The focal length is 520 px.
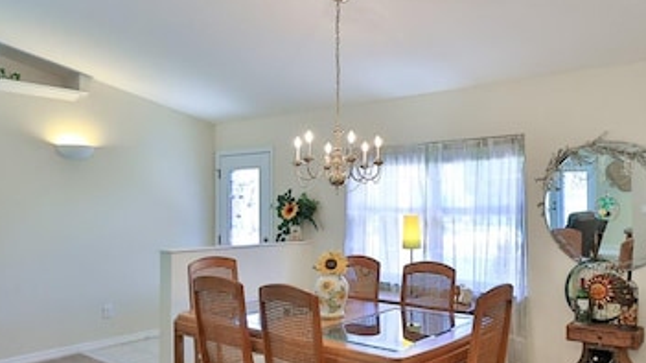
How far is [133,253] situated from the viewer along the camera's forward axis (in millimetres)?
5839

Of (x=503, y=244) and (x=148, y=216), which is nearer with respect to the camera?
(x=503, y=244)

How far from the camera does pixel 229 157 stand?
6.40 metres

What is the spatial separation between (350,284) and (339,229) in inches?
51.2

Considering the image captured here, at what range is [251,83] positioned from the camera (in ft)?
16.1

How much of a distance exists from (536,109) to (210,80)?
291cm

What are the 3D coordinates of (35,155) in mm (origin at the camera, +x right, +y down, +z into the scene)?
(-2570, -222, 5263)

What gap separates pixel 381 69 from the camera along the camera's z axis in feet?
13.3

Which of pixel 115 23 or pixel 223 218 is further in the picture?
pixel 223 218

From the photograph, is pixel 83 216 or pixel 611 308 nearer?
pixel 611 308

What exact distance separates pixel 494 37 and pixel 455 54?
369mm

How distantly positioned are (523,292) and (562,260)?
0.37 meters

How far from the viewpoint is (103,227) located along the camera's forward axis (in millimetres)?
5638

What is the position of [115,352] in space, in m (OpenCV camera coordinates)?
(-1.92, 1.64, 5.26)

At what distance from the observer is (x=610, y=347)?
2953mm

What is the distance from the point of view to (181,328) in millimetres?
3325

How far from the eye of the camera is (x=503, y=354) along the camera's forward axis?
250cm

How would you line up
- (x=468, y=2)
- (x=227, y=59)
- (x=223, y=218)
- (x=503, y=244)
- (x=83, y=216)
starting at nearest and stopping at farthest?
1. (x=468, y=2)
2. (x=503, y=244)
3. (x=227, y=59)
4. (x=83, y=216)
5. (x=223, y=218)

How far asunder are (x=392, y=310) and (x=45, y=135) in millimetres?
3835

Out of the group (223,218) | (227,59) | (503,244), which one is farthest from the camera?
(223,218)

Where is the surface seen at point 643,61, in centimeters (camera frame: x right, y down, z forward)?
(209, -78, 315)

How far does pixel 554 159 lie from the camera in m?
3.51

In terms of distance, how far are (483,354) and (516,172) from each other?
69.4 inches
